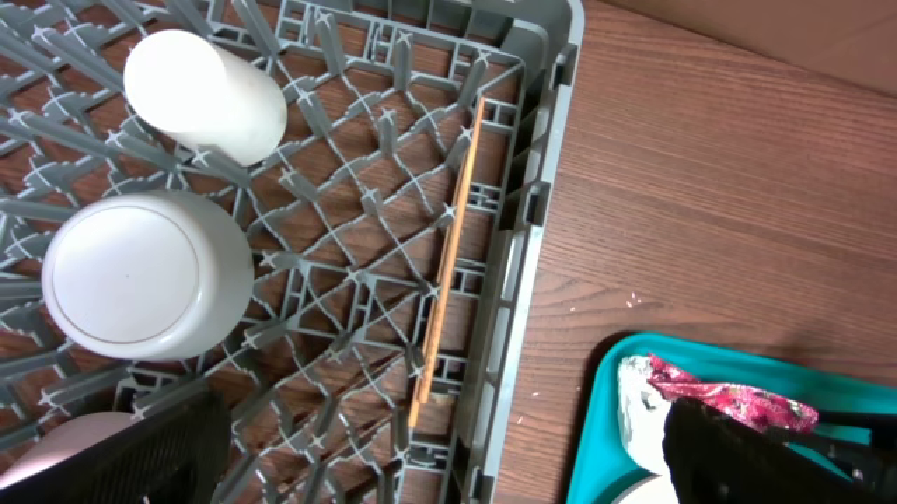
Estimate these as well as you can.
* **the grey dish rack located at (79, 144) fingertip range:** 351 mm
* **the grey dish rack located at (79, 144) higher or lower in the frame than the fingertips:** higher
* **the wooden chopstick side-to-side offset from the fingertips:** 10 mm to the right
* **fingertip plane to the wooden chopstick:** 260 mm
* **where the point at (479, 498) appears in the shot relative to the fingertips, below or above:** below
